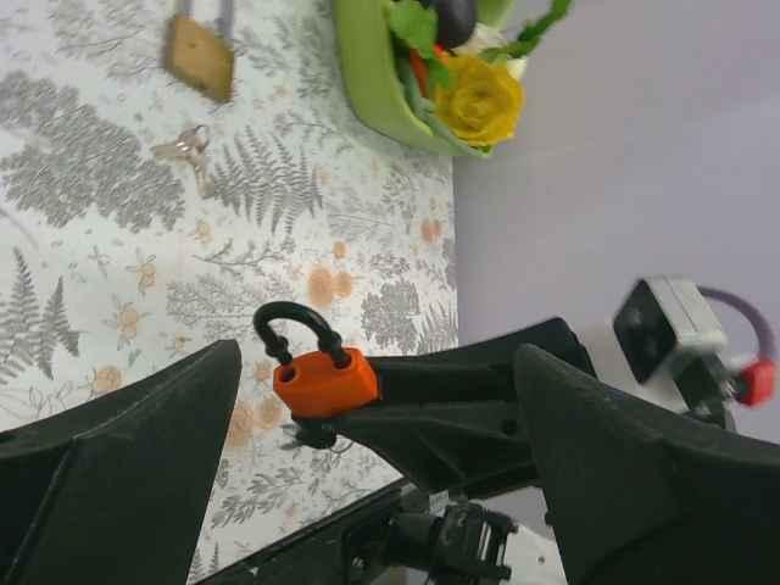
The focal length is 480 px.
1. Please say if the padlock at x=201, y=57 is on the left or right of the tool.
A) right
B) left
B)
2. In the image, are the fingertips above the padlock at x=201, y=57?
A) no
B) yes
A)
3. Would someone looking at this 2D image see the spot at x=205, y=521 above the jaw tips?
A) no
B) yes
A)
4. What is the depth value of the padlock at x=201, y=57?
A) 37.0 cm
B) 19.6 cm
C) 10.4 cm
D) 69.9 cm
A)
